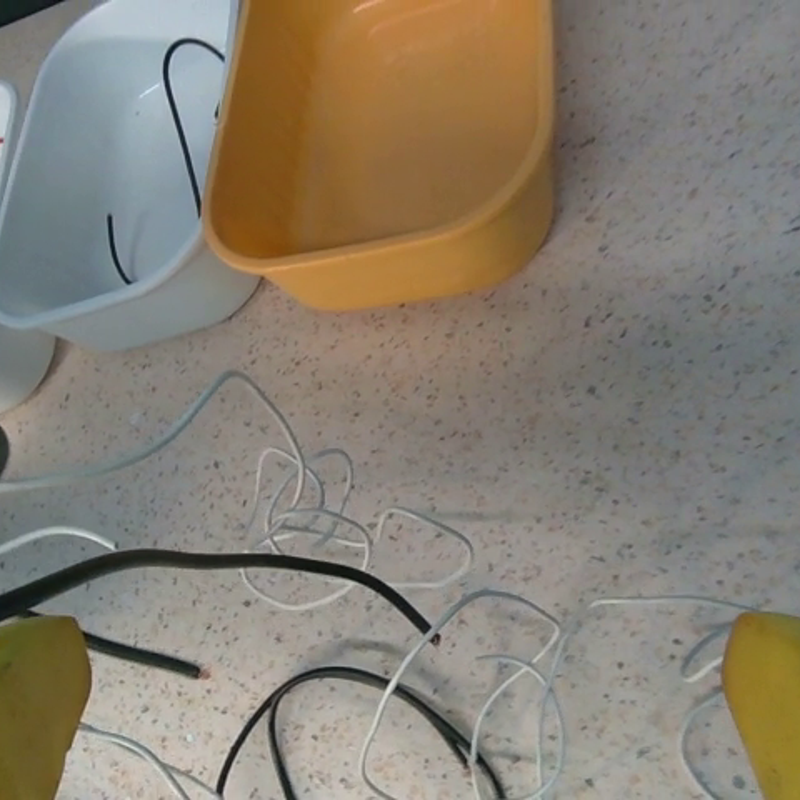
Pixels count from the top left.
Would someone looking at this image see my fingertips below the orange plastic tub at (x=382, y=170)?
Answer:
Yes.
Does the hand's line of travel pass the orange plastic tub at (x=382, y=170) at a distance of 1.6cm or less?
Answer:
no
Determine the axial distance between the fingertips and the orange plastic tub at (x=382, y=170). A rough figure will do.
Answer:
The orange plastic tub at (x=382, y=170): 12in.
